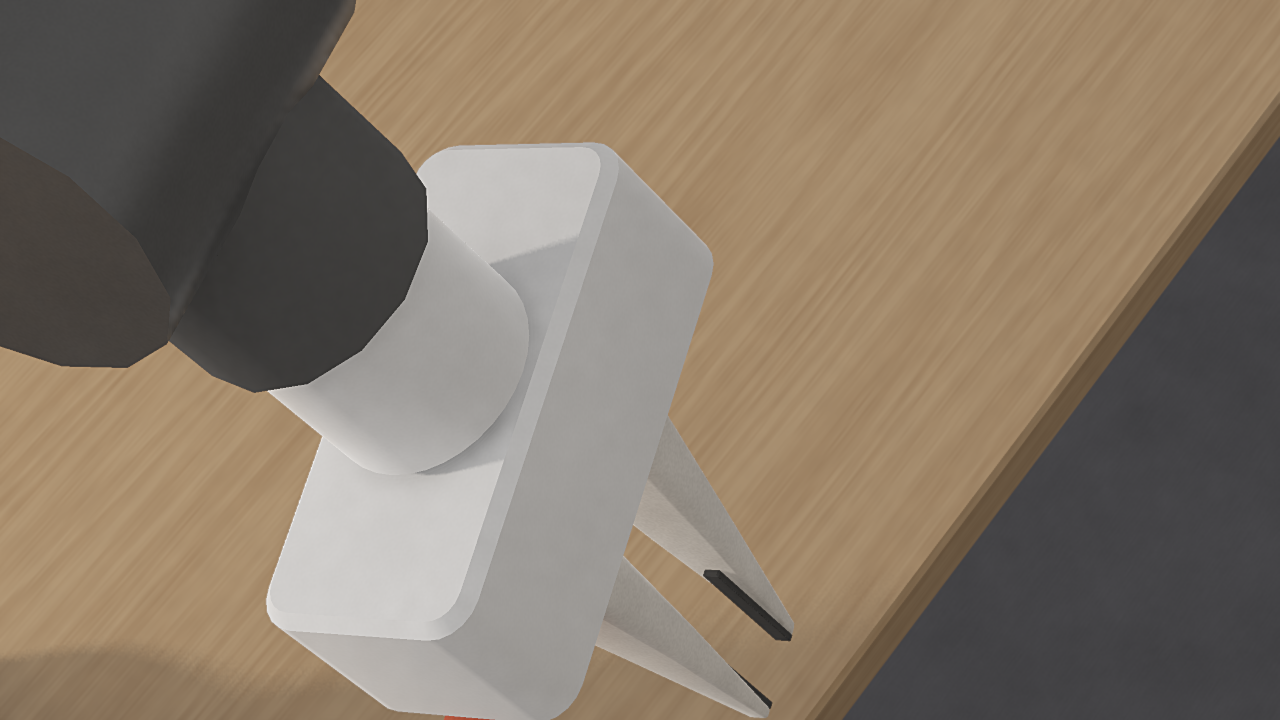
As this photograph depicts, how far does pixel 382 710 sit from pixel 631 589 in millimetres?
424

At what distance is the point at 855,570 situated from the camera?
1224mm

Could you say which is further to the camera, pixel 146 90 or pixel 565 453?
pixel 565 453

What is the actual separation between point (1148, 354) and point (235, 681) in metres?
1.098

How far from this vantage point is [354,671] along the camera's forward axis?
0.761 metres

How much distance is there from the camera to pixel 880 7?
4.436 feet

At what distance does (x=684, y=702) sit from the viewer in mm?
1201

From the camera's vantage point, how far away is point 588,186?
0.763 m

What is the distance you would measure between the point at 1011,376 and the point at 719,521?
451 mm

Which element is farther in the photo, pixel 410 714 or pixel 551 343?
pixel 410 714

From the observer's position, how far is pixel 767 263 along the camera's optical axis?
4.241 ft

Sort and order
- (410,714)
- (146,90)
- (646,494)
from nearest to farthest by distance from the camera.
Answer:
(146,90) → (646,494) → (410,714)

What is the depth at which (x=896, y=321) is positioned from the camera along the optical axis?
4.190ft

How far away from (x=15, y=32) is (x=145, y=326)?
0.188ft

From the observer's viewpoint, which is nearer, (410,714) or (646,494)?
(646,494)

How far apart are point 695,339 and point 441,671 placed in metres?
0.540

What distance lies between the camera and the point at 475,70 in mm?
1345

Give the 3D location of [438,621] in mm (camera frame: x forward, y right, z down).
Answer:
(727, -39, 50)

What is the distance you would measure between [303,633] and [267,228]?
10.4 cm

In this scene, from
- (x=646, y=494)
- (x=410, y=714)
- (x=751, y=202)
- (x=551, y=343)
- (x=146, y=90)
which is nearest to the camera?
(x=146, y=90)

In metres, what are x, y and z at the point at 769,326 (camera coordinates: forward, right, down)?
(1.278, 0.044, -0.011)

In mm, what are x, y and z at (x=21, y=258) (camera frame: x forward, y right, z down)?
(655, -107, -18)

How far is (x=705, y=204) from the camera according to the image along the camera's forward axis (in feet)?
4.291
